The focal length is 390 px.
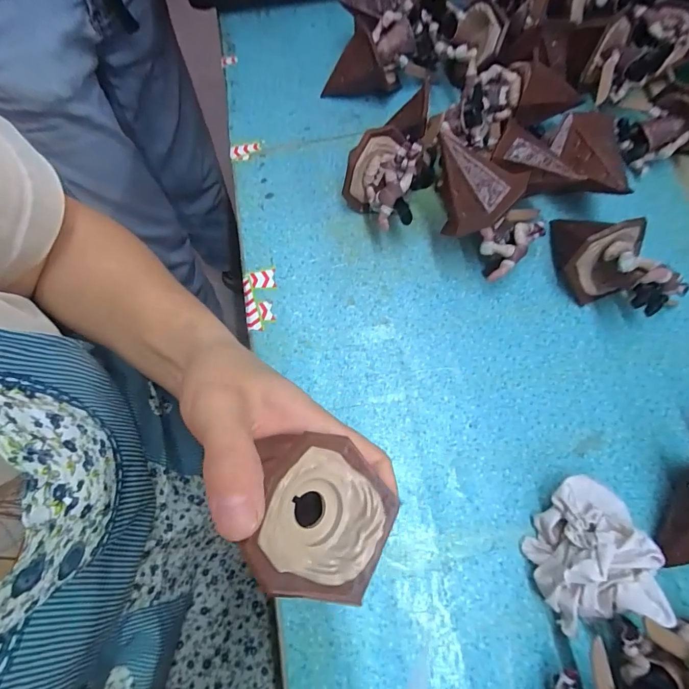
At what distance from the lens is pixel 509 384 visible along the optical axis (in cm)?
28.7

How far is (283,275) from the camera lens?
1.052 ft

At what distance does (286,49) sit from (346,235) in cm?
25.8

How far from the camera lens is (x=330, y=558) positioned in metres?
0.164

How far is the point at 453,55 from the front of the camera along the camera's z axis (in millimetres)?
361

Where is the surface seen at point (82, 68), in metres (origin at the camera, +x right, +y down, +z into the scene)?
(-0.292, -0.308, 0.440)

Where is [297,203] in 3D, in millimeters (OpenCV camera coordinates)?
(-41, -124, 346)

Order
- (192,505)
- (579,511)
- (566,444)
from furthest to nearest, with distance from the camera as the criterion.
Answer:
(192,505), (566,444), (579,511)

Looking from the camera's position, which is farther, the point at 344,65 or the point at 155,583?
the point at 344,65

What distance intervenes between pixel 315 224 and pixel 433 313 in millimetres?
126

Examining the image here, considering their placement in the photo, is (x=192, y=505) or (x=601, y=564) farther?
(x=192, y=505)

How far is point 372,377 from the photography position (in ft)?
0.949

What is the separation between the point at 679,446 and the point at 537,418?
0.097 m

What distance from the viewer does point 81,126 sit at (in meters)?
0.470

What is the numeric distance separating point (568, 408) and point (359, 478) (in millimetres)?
185

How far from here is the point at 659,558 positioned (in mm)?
206

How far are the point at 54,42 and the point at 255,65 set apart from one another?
0.203m

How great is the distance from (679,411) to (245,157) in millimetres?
408

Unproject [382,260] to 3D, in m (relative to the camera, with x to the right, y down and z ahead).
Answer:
(0.031, -0.070, 0.326)

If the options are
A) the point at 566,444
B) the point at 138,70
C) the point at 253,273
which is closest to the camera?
the point at 566,444

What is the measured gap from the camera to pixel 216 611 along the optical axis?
379 millimetres

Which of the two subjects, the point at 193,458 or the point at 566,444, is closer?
the point at 566,444

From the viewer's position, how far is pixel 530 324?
1.004ft
